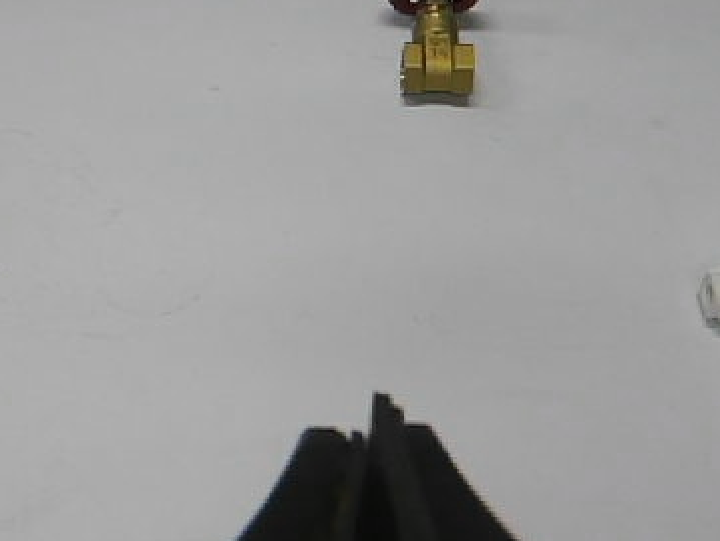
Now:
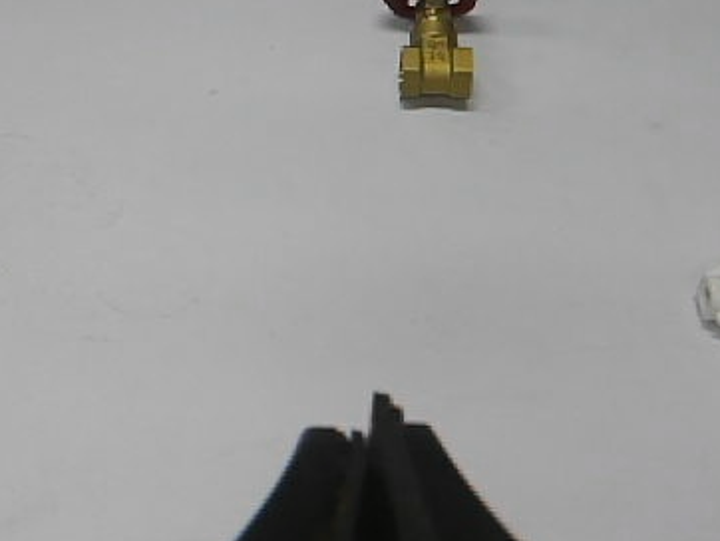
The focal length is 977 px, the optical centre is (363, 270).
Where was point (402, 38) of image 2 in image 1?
[404, 35]
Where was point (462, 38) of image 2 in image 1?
[464, 35]
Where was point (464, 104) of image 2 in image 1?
[466, 101]
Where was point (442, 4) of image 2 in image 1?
[444, 1]
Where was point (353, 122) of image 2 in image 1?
[354, 119]
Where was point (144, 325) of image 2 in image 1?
[144, 323]
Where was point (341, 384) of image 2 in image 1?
[341, 384]
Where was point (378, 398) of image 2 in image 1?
[379, 398]
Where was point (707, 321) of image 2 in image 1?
[709, 319]
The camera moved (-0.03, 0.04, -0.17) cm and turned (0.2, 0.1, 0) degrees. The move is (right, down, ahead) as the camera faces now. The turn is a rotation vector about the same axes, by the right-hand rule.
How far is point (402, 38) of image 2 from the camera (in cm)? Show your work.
Same point in image 1: (404, 35)
Lens distortion: small
Without the rotation = (404, 35) rotated by (-0.2, -0.1, 0) degrees = (402, 39)
Shift in y = 39 - 38 = 1 px, too small to triangulate
Estimated depth: about 50.3 cm
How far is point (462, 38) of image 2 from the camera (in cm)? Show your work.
Same point in image 1: (464, 35)
Lens distortion: small
Without the rotation = (464, 35) rotated by (-0.2, -0.1, 0) degrees = (462, 39)
Shift in y = 39 - 38 = 1 px, too small to triangulate
Estimated depth: about 50.6 cm
